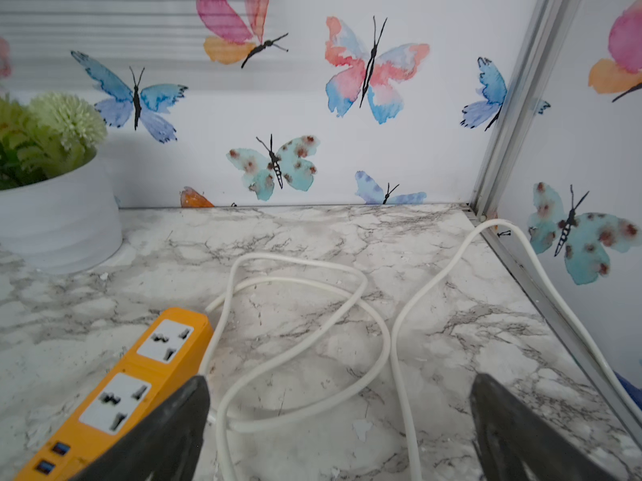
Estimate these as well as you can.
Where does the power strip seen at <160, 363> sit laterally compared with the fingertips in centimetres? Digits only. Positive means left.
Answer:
+14.0
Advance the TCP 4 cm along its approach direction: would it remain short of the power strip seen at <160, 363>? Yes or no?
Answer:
yes
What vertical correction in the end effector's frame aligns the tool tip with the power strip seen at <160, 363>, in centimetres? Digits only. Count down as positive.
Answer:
+9.3
